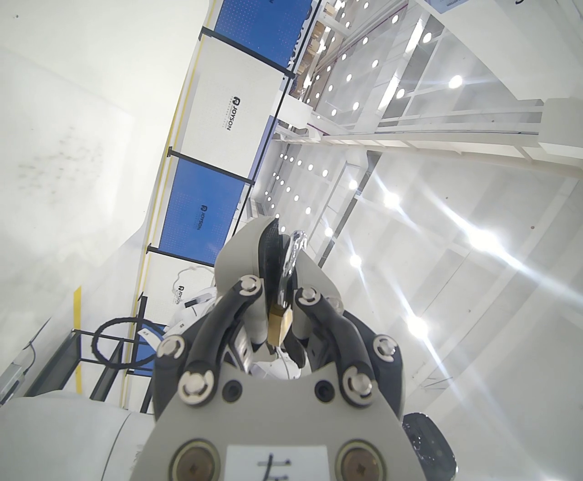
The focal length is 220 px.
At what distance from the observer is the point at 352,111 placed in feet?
27.261

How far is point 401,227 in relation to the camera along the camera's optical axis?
641.9cm

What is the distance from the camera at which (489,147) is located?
338.2cm

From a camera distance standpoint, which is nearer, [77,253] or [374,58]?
[77,253]

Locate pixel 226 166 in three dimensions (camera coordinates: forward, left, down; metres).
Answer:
(3.333, 0.885, -1.168)

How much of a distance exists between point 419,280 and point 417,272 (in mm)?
224

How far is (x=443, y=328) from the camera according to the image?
5.269m

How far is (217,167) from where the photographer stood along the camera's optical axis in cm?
332.9

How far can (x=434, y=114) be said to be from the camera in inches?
220.83

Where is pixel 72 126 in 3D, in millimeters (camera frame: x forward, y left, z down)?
(218, 229, -126)

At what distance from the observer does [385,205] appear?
6947 mm

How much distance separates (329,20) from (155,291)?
11378mm

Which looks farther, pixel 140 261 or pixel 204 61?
pixel 140 261

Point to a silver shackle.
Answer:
[291,255]

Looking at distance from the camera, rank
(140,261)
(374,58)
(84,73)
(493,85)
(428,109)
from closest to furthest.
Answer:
(84,73) → (140,261) → (493,85) → (428,109) → (374,58)

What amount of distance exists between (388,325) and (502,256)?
344.6 cm

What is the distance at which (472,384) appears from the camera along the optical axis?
438.5cm

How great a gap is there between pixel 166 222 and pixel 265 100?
2.520 metres
